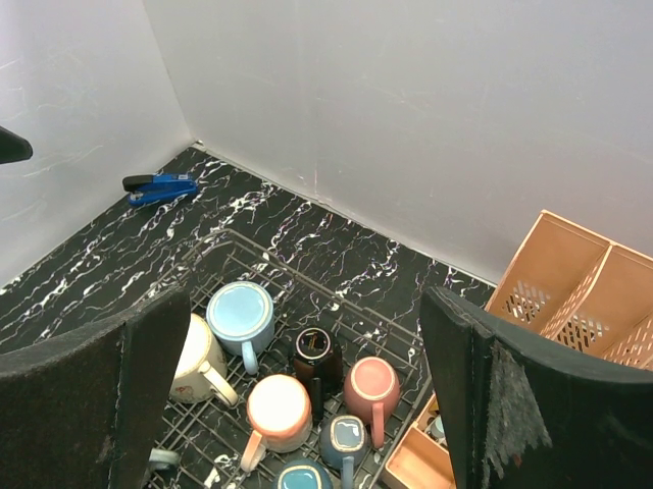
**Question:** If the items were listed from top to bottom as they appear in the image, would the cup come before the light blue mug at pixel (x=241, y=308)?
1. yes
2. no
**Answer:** 2

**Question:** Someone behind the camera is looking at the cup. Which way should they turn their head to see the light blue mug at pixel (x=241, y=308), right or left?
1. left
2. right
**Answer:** 1

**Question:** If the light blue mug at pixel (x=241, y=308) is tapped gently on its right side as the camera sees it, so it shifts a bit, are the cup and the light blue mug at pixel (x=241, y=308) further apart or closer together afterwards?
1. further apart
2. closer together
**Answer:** 1

